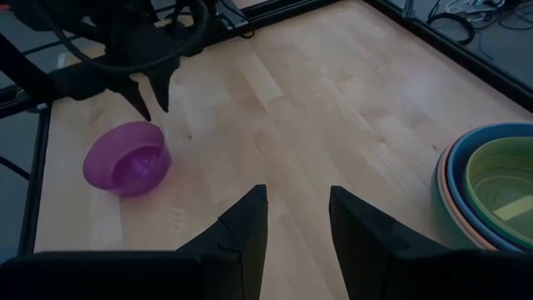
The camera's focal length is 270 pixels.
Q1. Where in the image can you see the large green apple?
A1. No large green apple in view, so I can't say.

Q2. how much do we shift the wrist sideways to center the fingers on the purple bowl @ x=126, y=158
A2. left by 24cm

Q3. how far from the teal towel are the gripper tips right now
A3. I can't spot any teal towel.

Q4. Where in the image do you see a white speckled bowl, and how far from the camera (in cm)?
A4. No white speckled bowl in view, so I can't say.

